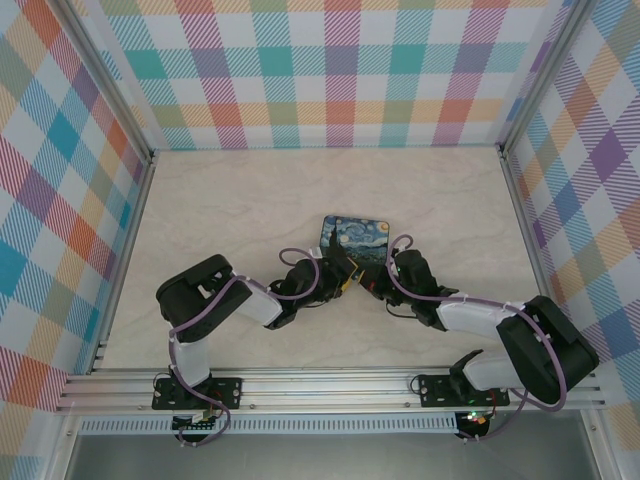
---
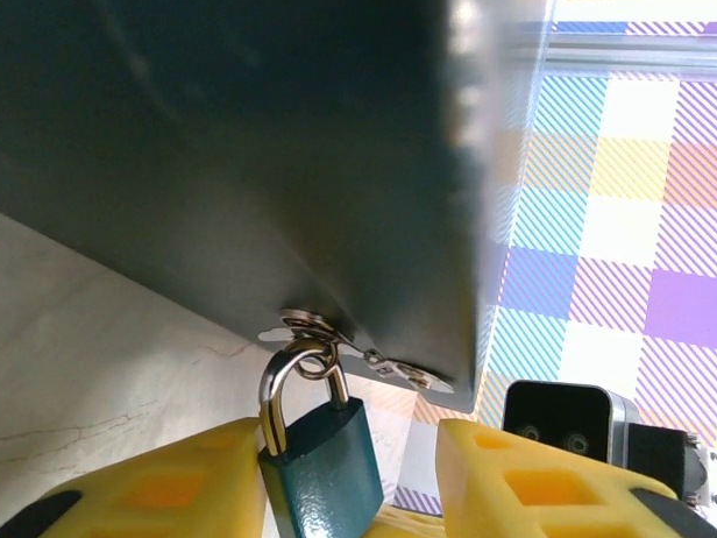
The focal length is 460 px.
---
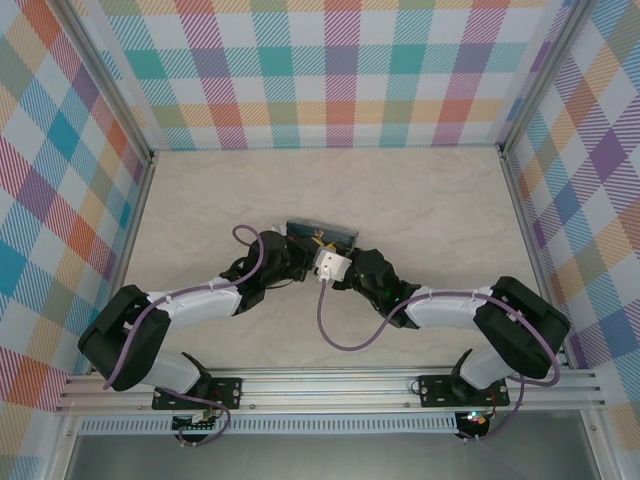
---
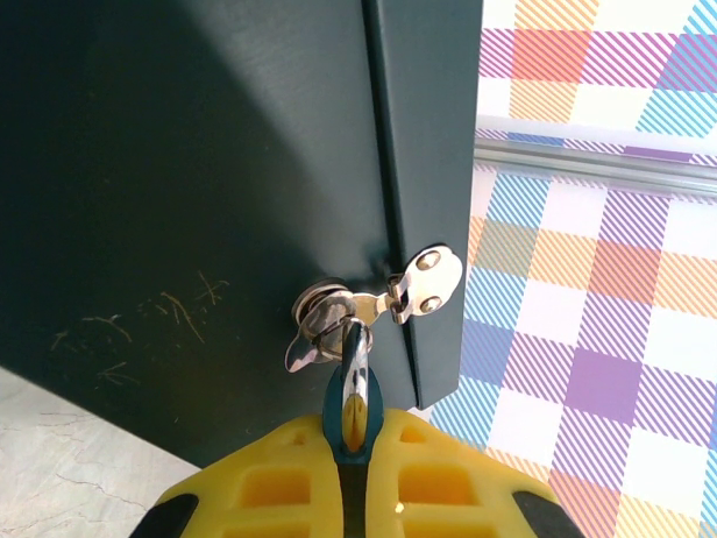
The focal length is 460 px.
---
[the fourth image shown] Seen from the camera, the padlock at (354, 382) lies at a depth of 8 cm.
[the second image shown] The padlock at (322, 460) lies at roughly 9 cm from the camera.
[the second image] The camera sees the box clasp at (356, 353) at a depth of 12 cm.
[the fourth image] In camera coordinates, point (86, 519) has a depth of 20 cm.
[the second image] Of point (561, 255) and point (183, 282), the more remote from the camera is point (561, 255).
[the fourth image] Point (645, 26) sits 50 cm from the camera.
